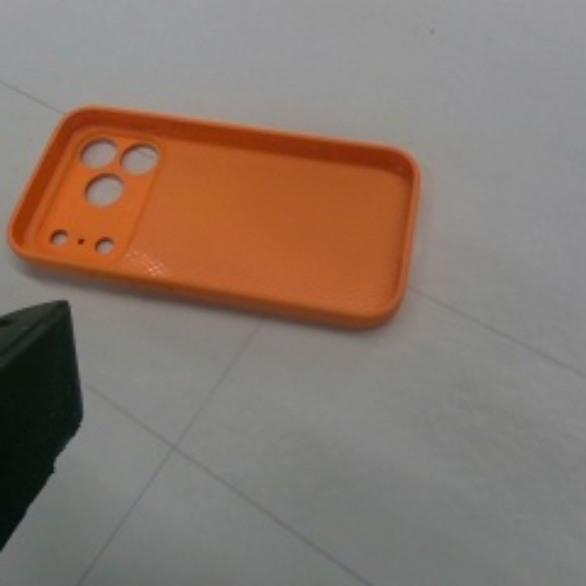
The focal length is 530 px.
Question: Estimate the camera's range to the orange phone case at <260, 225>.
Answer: 211 millimetres

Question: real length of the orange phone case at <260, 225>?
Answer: 158 millimetres

